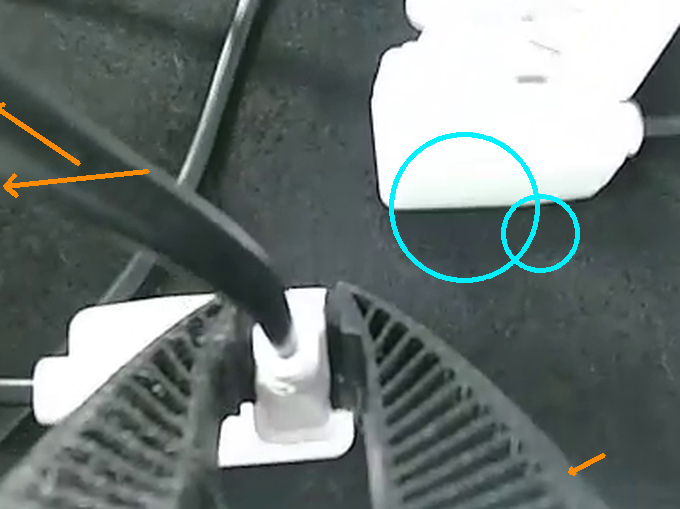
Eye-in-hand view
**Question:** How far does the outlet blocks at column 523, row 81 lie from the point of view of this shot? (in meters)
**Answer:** 0.162 m.

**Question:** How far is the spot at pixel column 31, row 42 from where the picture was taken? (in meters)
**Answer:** 0.187 m.

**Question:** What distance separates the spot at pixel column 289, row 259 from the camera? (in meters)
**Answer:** 0.171 m.

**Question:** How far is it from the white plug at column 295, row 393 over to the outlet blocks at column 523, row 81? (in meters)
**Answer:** 0.079 m.

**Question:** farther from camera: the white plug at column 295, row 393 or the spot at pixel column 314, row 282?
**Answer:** The spot at pixel column 314, row 282.

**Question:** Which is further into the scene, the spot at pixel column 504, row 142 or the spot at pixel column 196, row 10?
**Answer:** The spot at pixel column 196, row 10.

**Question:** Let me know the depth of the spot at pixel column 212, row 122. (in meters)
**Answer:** 0.180 m.

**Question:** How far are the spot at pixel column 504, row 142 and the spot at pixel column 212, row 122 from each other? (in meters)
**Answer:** 0.064 m.

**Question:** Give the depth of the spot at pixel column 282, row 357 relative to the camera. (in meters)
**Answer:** 0.123 m.

